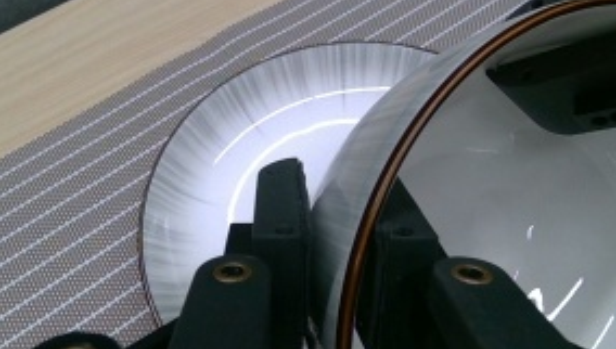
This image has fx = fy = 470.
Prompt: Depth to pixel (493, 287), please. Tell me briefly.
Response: The camera's distance to pixel (493, 287) comes out to 65 mm.

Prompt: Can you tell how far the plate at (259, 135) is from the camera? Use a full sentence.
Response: The z-distance from the camera to the plate at (259, 135) is 238 mm.

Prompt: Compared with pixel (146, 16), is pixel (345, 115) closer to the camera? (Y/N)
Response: Y

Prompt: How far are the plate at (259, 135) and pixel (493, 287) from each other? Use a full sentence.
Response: Taking depth into account, the plate at (259, 135) and pixel (493, 287) are 183 mm apart.

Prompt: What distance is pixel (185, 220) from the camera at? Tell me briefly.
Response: Pixel (185, 220) is at a depth of 210 mm.

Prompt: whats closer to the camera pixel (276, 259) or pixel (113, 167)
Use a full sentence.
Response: Pixel (276, 259) and pixel (113, 167) differ in depth, and the closer of them is pixel (276, 259).

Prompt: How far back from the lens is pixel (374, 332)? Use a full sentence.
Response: In this image, the depth of pixel (374, 332) is roughly 72 mm.

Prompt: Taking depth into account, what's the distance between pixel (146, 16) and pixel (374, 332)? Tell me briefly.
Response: The 3D distance between pixel (146, 16) and pixel (374, 332) comes to 296 mm.

